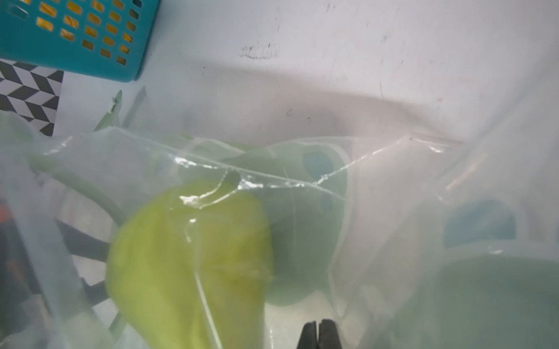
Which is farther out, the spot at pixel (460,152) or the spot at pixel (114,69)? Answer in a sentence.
I think the spot at pixel (114,69).
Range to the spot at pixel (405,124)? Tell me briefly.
Somewhere near 10.2 centimetres.
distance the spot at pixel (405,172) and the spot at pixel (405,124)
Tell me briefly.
Straight line: 2.0 centimetres.
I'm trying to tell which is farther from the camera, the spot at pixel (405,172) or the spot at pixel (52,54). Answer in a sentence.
The spot at pixel (52,54) lies farther out.
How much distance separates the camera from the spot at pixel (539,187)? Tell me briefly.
7.4 centimetres from the camera.
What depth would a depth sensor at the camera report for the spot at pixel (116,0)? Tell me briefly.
Looks like 23.3 centimetres.
